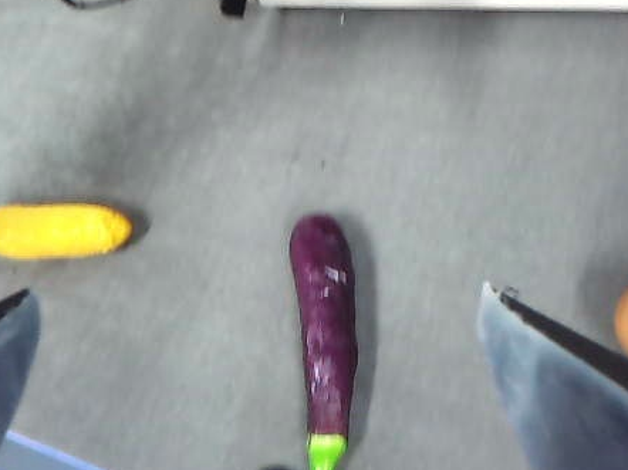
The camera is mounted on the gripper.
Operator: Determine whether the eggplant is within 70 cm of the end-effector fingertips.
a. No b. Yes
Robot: b
